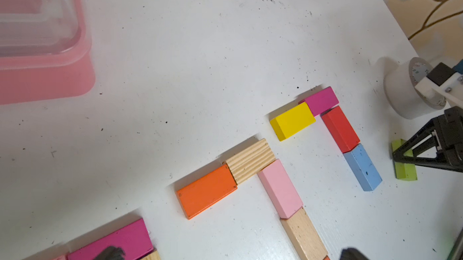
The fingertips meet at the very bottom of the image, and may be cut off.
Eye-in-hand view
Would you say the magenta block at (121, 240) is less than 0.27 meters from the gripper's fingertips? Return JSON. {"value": true}
